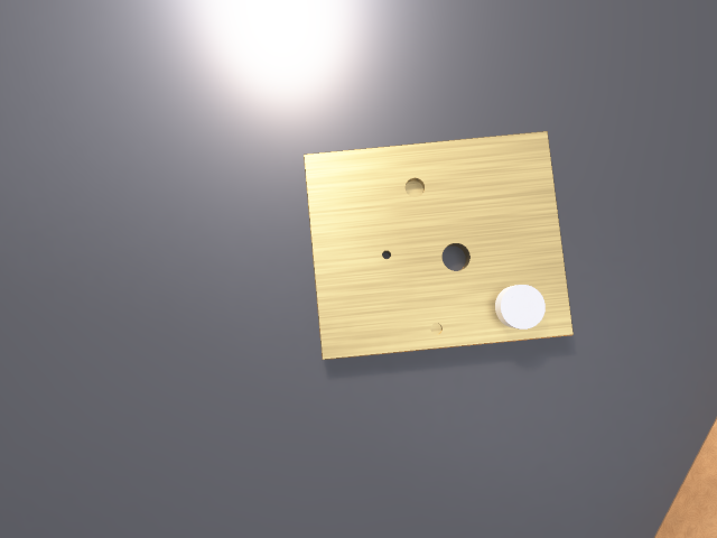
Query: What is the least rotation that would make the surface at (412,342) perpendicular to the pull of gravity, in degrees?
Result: About 0°.
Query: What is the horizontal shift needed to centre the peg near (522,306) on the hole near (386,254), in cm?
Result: About 7.5cm.
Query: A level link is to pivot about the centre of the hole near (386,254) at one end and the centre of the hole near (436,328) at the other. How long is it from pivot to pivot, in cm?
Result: About 4.8cm.
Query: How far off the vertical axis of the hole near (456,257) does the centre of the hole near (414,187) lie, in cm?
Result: About 4.4cm.
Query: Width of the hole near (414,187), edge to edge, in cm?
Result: About 1.1cm.
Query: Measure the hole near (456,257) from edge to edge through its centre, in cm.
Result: About 1.5cm.
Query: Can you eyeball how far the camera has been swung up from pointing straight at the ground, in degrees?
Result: About 5°.
